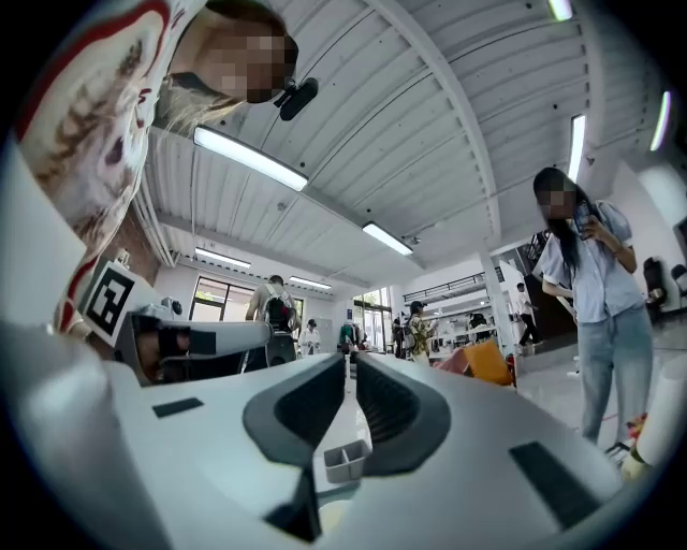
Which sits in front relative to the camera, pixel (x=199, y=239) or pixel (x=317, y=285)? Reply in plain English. Looks like pixel (x=199, y=239).
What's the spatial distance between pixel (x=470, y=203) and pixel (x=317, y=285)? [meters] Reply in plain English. About 4.03 m, straight-line.
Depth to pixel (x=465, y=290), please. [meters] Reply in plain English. It's roughly 3.01 m from the lens.
